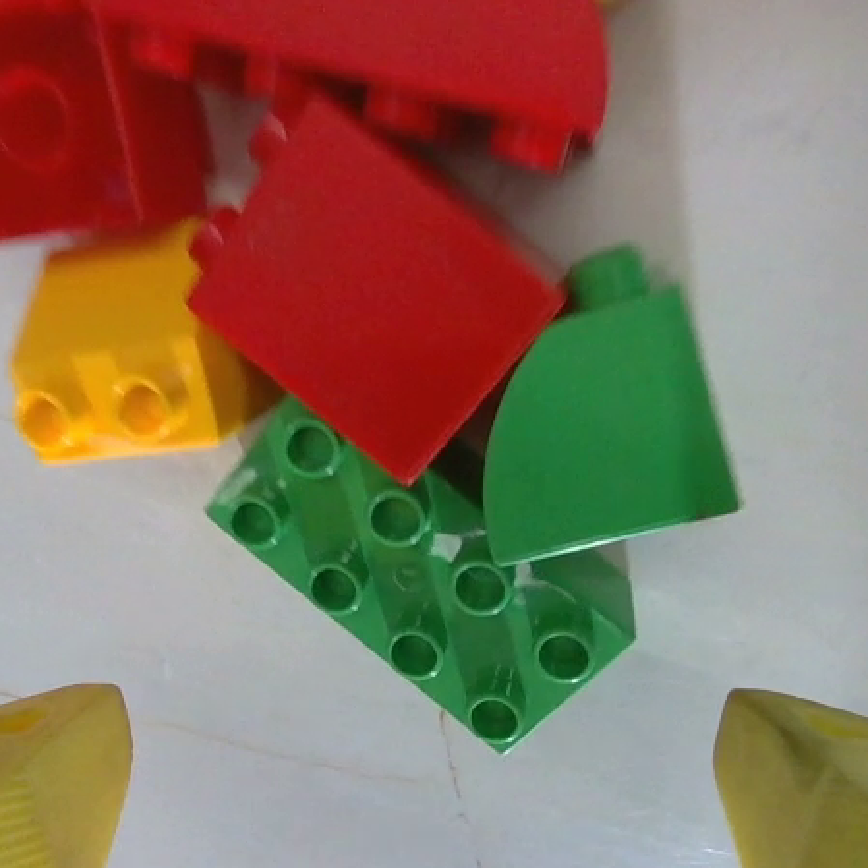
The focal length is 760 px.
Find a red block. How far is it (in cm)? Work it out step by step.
Position in the image: (370, 308)
Opposite edges: (252, 193), (493, 390)
Span in pixels = sqrt((493 - 252)^2 + (390 - 193)^2) = 311 px
Real span ≈ 3.8 cm
Distance from the camera = focal length * real span / span in pixels = 760 * 3.8 / 311 = 9.3 cm
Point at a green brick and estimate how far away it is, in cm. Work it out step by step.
Position in the image: (418, 607)
Opposite edges: (264, 421), (585, 682)
Span in pixels = sqrt((585 - 264)^2 + (682 - 421)^2) = 414 px
Real span ≈ 6.1 cm
Distance from the camera = focal length * real span / span in pixels = 760 * 6.1 / 414 = 11.2 cm
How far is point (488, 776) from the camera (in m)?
0.15
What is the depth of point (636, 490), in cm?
9.3
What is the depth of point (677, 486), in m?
0.09
